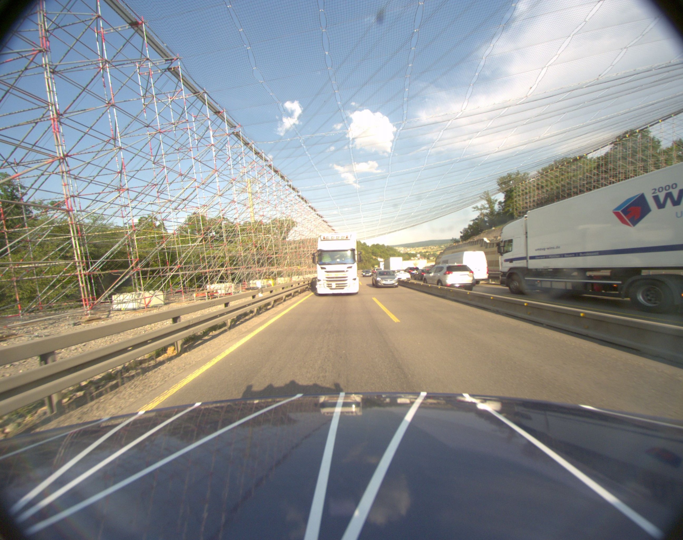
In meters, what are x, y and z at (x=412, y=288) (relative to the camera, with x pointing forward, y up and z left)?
(17.37, -1.15, -5.06)

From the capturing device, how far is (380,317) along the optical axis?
8.18m

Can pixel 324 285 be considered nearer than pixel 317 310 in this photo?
No

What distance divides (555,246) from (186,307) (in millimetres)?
18235

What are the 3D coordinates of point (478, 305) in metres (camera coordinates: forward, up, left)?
(8.71, -1.20, -4.94)

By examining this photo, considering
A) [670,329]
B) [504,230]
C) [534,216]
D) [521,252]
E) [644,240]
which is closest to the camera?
[670,329]

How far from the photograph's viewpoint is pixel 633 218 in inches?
278

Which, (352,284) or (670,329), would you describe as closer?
(670,329)

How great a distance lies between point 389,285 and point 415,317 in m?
11.9

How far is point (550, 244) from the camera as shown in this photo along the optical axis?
9.93 meters

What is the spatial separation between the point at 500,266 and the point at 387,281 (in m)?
8.22

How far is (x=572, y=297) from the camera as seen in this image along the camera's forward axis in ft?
29.9

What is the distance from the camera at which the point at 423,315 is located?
816 cm

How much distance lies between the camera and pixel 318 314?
30.1 feet

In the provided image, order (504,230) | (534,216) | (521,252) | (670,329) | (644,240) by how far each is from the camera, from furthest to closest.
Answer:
(504,230) > (521,252) > (534,216) > (644,240) > (670,329)

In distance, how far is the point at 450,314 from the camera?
8.27 metres

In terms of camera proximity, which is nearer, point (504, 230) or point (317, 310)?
point (317, 310)

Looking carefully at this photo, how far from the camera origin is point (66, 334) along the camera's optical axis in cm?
823

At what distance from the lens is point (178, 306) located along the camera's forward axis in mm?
14346

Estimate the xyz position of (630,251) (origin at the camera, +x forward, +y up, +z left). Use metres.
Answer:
(7.18, 0.65, -8.60)

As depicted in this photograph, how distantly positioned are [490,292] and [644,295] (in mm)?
7446

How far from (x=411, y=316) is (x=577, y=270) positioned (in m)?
6.55

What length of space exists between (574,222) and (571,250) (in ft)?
3.42
